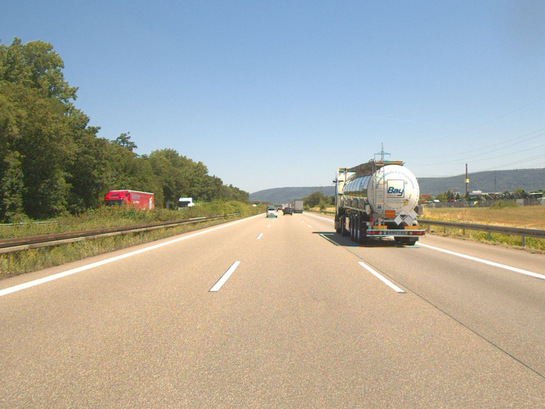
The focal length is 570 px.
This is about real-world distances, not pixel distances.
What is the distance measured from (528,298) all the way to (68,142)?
71896 mm

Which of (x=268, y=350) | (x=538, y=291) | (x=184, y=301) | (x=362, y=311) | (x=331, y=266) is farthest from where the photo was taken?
(x=331, y=266)

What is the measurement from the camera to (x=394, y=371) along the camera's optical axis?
5454 millimetres

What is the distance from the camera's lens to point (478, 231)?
110 ft

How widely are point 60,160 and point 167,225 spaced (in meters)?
49.6

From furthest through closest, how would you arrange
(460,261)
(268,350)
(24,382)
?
1. (460,261)
2. (268,350)
3. (24,382)

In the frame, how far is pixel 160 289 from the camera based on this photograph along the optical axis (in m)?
10.9

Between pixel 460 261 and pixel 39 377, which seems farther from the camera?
pixel 460 261

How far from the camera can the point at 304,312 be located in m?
8.48

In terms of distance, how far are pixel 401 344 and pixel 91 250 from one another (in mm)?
13533

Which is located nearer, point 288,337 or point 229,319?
point 288,337

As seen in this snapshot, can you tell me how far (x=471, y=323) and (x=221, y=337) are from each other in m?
3.37

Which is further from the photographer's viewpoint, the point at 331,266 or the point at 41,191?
the point at 41,191

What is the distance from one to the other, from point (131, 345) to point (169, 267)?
8.30 meters

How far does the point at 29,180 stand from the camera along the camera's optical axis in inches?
2862

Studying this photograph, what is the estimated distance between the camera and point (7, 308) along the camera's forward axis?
29.2 feet

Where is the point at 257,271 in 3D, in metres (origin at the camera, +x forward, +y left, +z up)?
(13.90, 0.36, -1.55)

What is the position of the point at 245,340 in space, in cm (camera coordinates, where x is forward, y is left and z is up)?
(672, 31, -151)

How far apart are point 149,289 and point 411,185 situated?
13.8m

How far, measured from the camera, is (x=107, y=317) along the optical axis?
26.8ft

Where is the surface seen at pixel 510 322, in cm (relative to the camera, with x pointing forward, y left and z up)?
(761, -321, -152)

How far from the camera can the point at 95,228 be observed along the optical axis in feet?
73.4

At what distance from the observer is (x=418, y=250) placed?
832 inches
